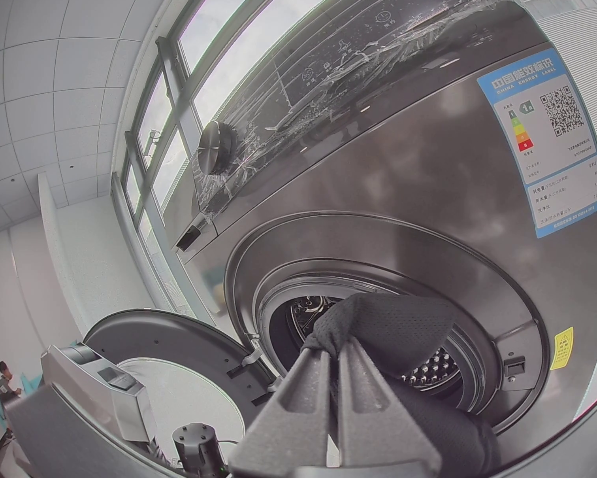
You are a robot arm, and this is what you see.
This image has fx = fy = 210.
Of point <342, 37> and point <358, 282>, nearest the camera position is point <342, 37>.
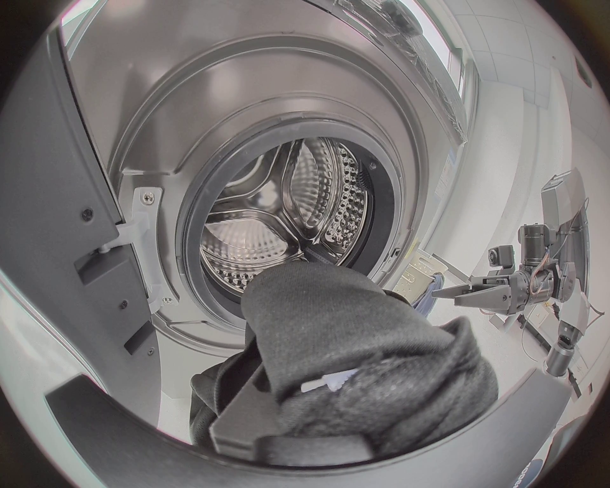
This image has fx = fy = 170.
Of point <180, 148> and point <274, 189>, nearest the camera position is point <180, 148>.
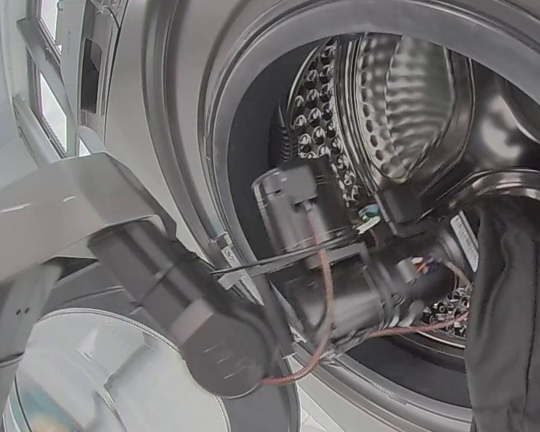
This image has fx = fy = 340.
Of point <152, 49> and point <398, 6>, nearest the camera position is point <398, 6>.
